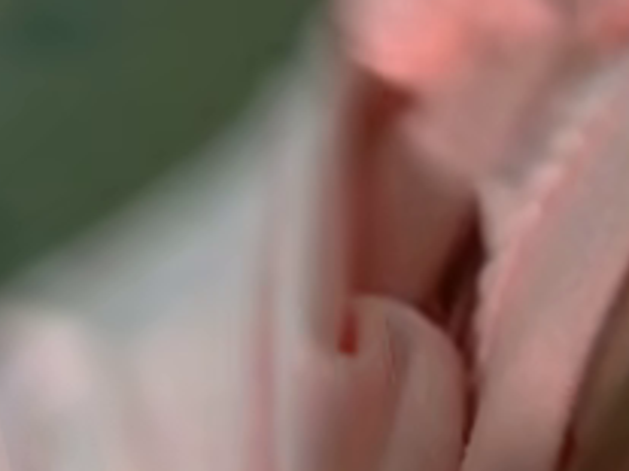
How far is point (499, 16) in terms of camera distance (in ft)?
0.603

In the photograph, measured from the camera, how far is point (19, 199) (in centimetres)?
25.1

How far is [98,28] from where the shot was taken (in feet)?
0.847

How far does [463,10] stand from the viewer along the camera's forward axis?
0.188m

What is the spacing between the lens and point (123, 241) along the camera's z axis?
226 millimetres

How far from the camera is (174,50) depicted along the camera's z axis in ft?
0.785

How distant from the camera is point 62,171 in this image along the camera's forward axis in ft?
0.808
